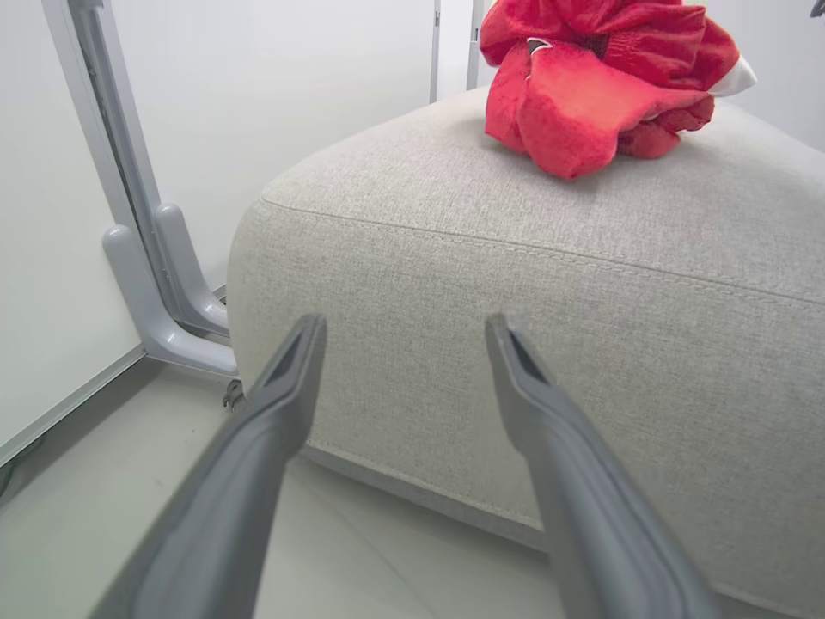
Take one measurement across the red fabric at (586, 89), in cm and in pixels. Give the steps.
Real size ≈ 15.4 cm
Edge pixels: (490, 89), (707, 89)
Size in pixels = 707 - 490 = 217 px
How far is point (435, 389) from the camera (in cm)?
28.9
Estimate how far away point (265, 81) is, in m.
0.674
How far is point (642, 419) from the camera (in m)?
0.241
